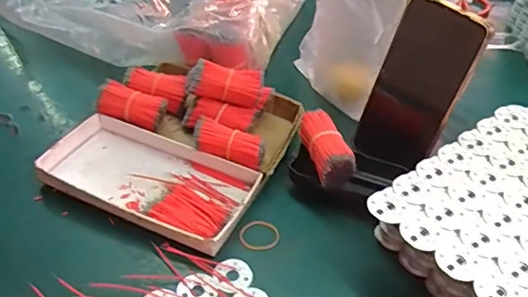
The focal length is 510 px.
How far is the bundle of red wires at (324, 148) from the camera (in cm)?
46.4
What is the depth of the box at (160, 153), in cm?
49.4
